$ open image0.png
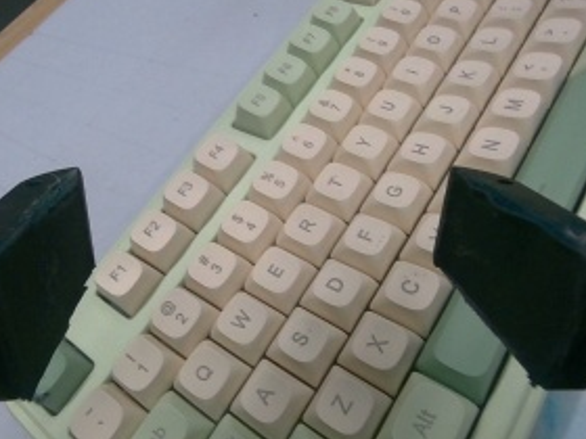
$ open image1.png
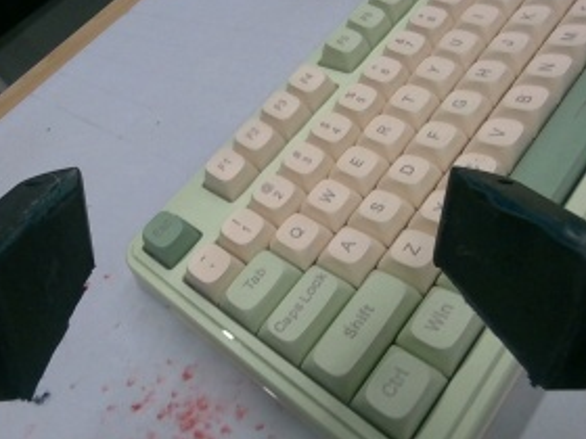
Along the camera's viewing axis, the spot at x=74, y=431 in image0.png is 12.4 centimeters out.
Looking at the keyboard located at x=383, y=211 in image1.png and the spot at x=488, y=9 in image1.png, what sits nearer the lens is the keyboard located at x=383, y=211 in image1.png.
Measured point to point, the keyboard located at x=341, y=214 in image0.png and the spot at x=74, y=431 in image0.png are 10.6 centimeters apart.
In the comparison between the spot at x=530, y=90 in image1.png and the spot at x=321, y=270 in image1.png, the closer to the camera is the spot at x=321, y=270 in image1.png.
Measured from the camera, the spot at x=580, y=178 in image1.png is 16.3 centimeters away.
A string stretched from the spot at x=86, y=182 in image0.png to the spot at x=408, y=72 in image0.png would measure 17.0 centimeters.
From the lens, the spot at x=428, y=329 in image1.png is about 13.7 centimeters away.
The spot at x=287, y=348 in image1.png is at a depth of 14.4 centimeters.
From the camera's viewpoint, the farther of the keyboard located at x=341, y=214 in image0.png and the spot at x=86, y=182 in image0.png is the spot at x=86, y=182 in image0.png.
